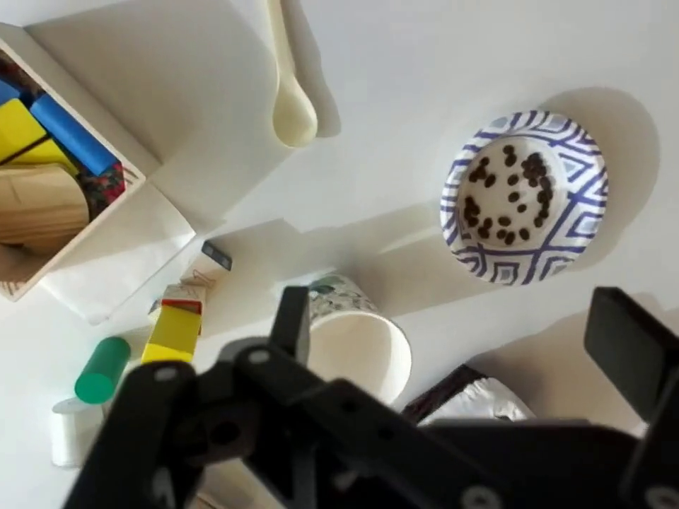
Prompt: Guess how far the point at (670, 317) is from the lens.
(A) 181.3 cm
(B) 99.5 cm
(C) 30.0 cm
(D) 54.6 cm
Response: (D) 54.6 cm

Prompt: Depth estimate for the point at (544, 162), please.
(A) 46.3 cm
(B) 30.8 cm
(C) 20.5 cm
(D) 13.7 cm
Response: (A) 46.3 cm

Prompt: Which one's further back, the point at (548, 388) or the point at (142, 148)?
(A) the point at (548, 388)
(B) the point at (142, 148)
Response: (A) the point at (548, 388)

